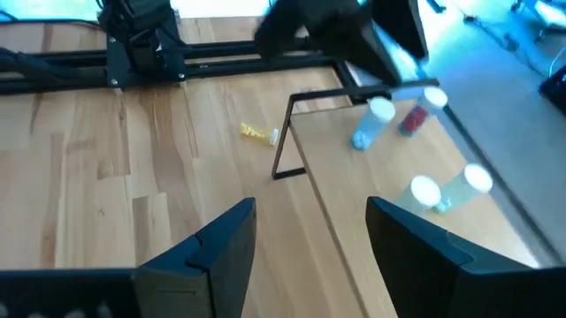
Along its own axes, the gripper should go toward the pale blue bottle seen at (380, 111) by 79 millimeters right and 2 millimeters up.
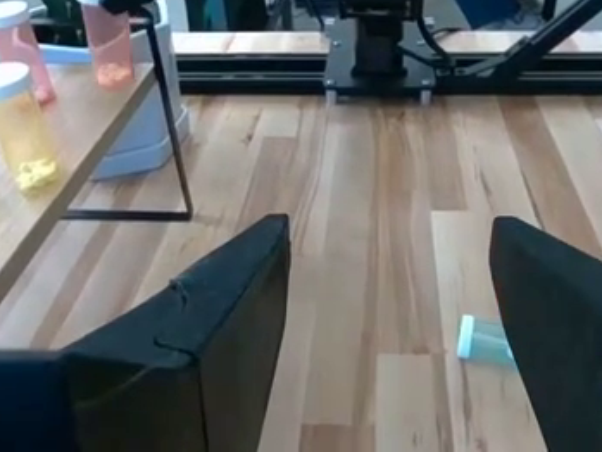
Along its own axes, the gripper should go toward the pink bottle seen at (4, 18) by 210 millimeters left and 16 millimeters up.
